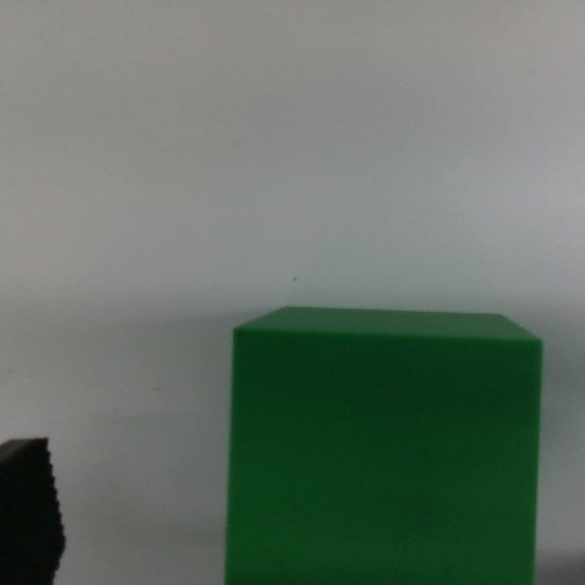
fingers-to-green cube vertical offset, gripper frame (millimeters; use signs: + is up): 8
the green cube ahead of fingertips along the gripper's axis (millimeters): 8
